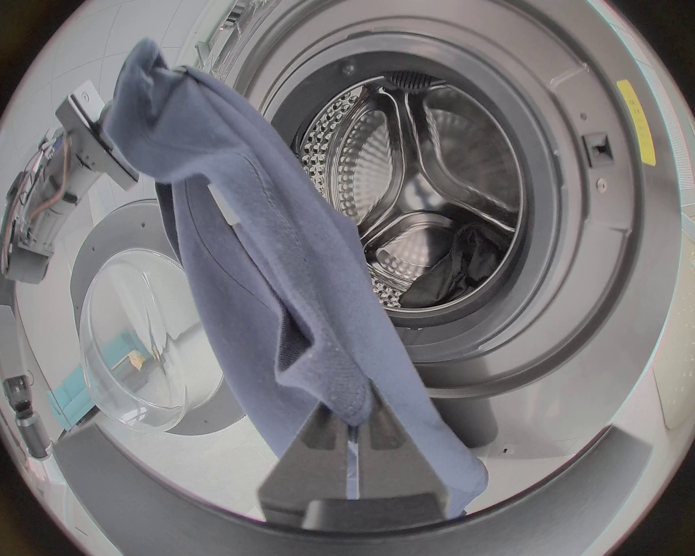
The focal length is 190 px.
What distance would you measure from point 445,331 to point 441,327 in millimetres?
12

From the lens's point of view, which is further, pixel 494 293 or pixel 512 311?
pixel 494 293

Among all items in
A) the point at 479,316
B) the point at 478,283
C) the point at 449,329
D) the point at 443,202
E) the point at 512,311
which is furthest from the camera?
the point at 443,202

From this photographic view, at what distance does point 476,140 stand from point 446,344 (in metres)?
0.376

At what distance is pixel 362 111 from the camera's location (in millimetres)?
348

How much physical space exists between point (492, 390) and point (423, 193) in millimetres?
364

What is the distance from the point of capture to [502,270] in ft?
0.525

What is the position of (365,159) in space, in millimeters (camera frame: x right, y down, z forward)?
(41, -283, 406)

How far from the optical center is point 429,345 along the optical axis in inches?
7.06

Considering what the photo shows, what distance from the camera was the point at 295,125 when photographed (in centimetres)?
17.6

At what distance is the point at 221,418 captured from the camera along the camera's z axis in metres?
0.252

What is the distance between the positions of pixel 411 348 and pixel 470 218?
29.8cm

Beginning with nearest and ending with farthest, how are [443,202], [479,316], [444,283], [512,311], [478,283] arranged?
[512,311] → [479,316] → [478,283] → [444,283] → [443,202]

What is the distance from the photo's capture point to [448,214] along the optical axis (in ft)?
1.159

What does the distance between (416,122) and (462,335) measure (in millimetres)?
401

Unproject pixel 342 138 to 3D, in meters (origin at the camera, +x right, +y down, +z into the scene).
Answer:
(-0.012, -0.333, 0.388)

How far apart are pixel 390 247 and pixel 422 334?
30.8 centimetres

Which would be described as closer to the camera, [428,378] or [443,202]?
[428,378]

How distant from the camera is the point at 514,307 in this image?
11.2cm

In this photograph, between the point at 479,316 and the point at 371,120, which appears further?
the point at 371,120

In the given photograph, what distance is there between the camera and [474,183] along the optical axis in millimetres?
301

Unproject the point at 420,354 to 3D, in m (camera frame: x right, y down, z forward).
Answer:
(0.079, 0.085, 0.189)

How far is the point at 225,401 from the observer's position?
0.256m
